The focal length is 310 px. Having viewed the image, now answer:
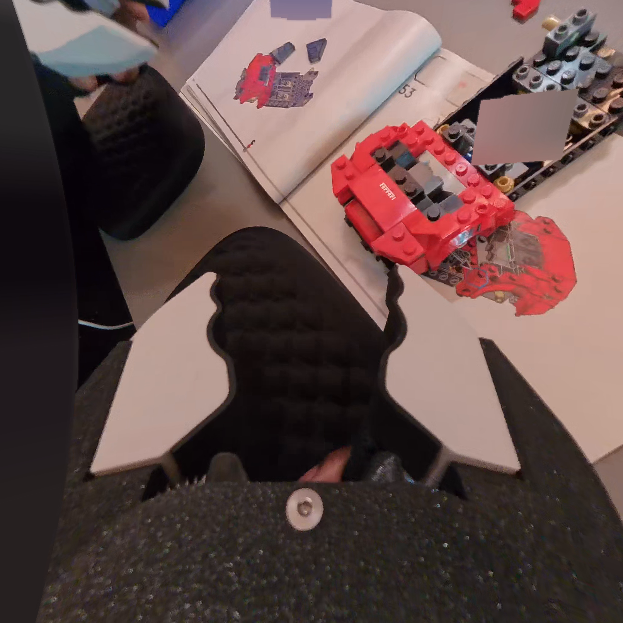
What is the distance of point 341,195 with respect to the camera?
0.475 feet

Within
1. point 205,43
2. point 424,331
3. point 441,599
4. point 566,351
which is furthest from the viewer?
point 205,43

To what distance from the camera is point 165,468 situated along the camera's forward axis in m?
0.063

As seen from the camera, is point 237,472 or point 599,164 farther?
point 599,164

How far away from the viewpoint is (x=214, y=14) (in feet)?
0.912

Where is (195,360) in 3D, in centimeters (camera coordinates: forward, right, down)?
(8.2, -3.0, 1.3)

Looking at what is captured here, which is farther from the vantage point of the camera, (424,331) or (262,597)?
(424,331)

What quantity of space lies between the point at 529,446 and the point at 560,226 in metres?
0.109

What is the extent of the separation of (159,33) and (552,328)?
0.442 meters

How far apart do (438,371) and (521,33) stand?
18.8cm

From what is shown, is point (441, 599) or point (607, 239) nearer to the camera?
point (441, 599)

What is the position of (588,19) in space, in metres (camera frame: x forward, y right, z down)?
(0.126, 0.118, -0.124)

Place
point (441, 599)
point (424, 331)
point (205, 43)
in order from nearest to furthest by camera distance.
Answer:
point (441, 599) < point (424, 331) < point (205, 43)

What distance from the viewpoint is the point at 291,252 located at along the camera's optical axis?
17.2 cm

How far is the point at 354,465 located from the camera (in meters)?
0.130

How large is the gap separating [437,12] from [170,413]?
0.248 meters

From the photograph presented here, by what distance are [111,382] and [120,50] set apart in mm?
155

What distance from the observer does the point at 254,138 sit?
210 millimetres

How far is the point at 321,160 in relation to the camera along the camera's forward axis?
0.185 metres

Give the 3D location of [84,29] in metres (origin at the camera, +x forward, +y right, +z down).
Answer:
(0.131, -0.101, -0.126)

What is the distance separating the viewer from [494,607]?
0.043m

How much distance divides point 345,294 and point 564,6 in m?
0.177

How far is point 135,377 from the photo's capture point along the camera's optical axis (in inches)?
3.08
